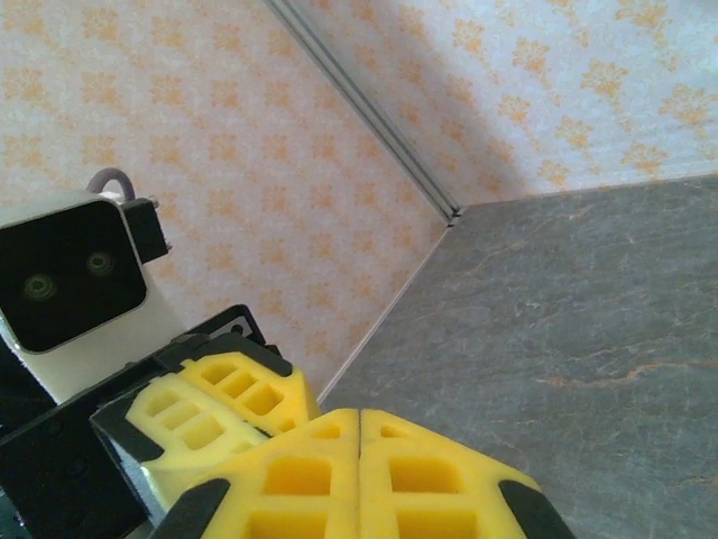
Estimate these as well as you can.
Prompt: Quick one: depth of the table at pixel <583, 316>?
(A) 50.3 cm
(B) 106.6 cm
Response: (A) 50.3 cm

Prompt: The table at pixel <583, 316> is how far from the wall at pixel <226, 125>?
(A) 186.7 cm
(B) 62.6 cm
(C) 36.3 cm
(D) 108.1 cm
Response: (B) 62.6 cm

Prompt: Depth ordering question: the wall at pixel <226, 125> in front of point <638, 519> relative to the camera?
(A) No
(B) Yes
Response: (A) No

Prompt: What's the 3D distance point <571, 186> to point <553, 75>?
(A) 6.7 cm
(B) 13.7 cm
(C) 9.6 cm
(D) 19.5 cm
Response: (D) 19.5 cm

Prompt: Distance of point <101, 299> from camera < 30 cm?
(A) No
(B) Yes
Response: (B) Yes

Prompt: Estimate how far from the lens point <476, 88> is.
(A) 66.2 cm
(B) 31.3 cm
Response: (A) 66.2 cm

